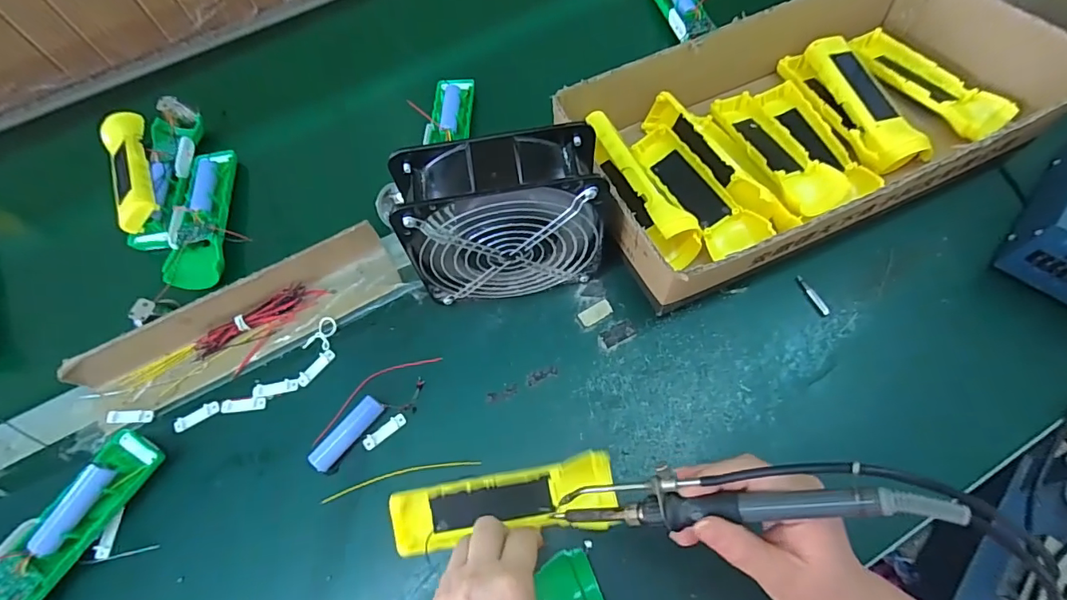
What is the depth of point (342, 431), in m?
0.39
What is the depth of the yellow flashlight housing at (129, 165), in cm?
51.9
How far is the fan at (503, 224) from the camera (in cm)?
39.4
